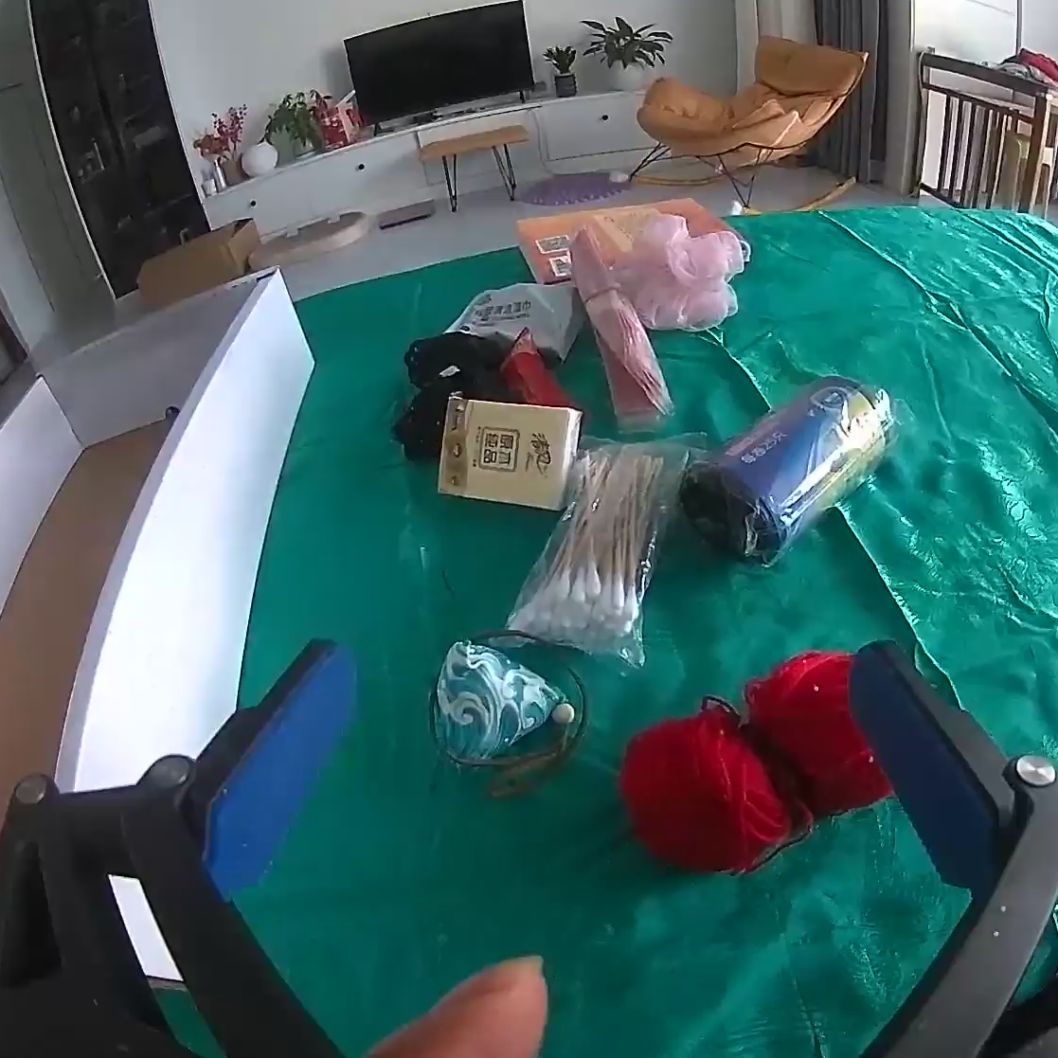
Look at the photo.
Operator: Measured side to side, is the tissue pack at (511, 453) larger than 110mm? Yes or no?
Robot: no
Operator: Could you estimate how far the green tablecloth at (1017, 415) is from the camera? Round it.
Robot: 34cm
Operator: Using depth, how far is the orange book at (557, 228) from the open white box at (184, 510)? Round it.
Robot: 46cm
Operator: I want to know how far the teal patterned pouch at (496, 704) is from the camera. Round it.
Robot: 21cm
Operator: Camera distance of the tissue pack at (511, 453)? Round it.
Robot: 31cm
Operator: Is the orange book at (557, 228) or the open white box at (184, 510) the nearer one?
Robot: the open white box
